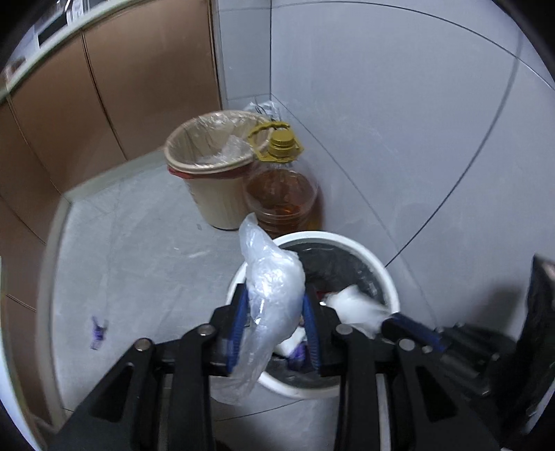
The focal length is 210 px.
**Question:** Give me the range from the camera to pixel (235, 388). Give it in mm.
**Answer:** 87 mm

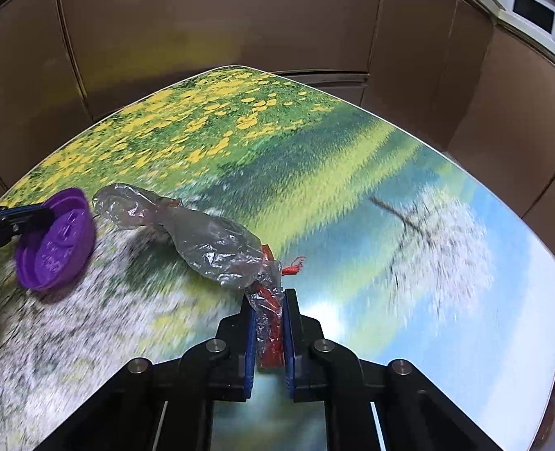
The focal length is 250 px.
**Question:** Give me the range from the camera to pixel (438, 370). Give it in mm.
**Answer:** 108 mm

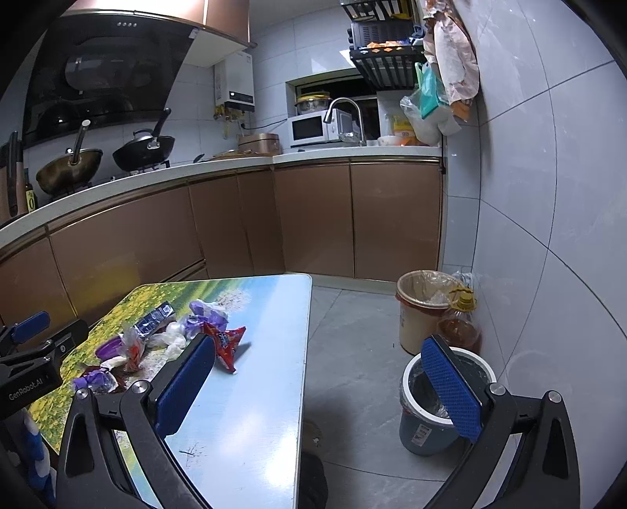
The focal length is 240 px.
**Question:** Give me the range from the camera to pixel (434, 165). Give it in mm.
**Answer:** 958 mm

